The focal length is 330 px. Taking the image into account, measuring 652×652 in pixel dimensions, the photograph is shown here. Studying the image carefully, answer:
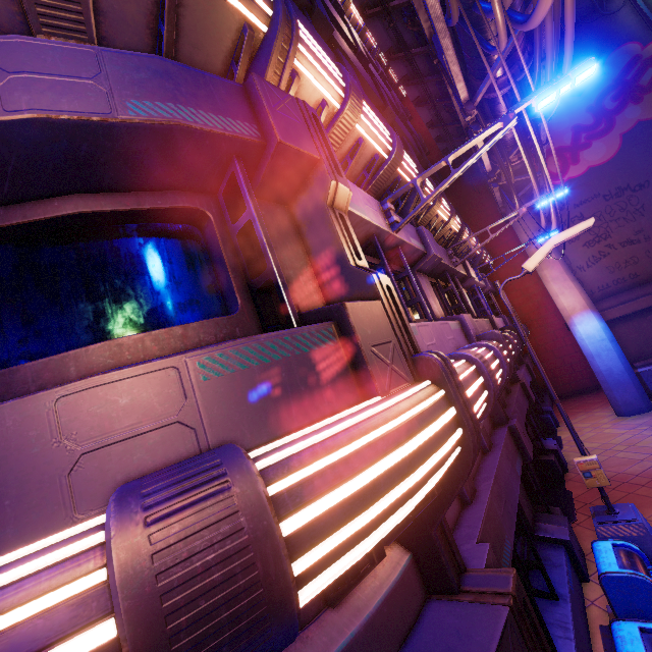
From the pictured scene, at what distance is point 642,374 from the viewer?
13.8 m

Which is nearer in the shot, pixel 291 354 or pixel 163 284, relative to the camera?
pixel 291 354

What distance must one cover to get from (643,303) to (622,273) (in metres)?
1.73

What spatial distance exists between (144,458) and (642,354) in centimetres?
2055

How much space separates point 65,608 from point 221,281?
2240 mm

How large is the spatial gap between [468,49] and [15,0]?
882 cm

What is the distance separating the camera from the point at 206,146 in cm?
260

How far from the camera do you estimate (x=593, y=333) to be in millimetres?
13352

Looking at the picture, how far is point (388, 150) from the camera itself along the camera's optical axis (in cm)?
630

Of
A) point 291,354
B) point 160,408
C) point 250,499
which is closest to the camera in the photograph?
point 250,499

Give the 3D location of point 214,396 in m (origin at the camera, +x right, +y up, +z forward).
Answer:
(-0.63, -0.40, 1.85)

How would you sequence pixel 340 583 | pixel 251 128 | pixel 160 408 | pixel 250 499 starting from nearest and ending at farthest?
1. pixel 250 499
2. pixel 160 408
3. pixel 340 583
4. pixel 251 128

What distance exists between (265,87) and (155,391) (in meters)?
2.79

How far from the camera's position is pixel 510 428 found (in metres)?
6.65

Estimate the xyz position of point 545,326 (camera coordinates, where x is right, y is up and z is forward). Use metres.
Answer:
(12.87, -0.03, 19.11)

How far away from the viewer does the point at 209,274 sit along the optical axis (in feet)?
9.57

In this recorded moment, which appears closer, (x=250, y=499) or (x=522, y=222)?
(x=250, y=499)

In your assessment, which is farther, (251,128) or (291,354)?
(251,128)

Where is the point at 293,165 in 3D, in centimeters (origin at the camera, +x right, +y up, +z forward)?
(-30, 149, 302)

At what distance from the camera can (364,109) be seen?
5.32m

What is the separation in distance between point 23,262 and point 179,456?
203cm

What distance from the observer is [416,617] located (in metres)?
2.54

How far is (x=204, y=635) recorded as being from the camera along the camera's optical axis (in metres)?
1.09
